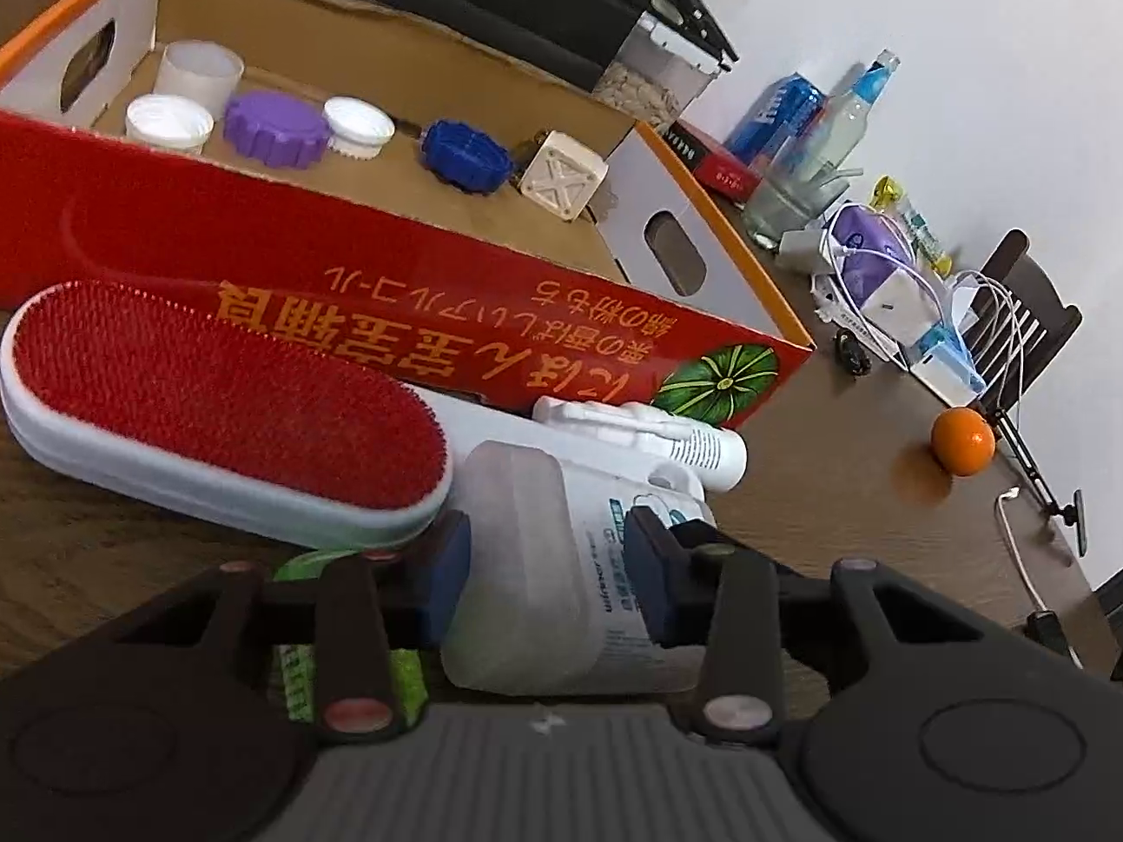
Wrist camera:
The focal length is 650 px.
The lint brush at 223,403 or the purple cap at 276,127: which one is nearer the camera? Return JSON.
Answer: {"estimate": "lint brush"}
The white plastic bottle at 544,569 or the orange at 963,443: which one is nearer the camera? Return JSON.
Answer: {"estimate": "white plastic bottle"}
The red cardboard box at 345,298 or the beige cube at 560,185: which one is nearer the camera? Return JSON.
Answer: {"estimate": "red cardboard box"}
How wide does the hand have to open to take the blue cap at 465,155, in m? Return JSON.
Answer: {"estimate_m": 0.056}
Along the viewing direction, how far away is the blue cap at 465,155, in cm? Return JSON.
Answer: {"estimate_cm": 34.6}
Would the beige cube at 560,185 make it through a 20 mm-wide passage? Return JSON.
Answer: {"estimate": false}
